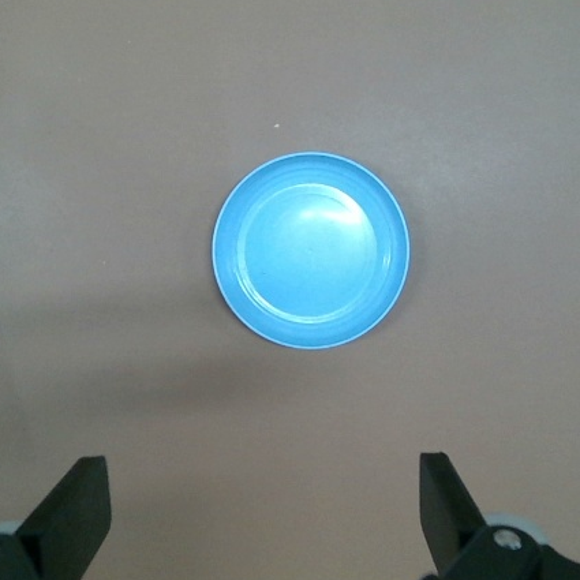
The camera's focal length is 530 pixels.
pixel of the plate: (311, 250)
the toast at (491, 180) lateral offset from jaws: not in this picture
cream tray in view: N
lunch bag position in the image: not in view
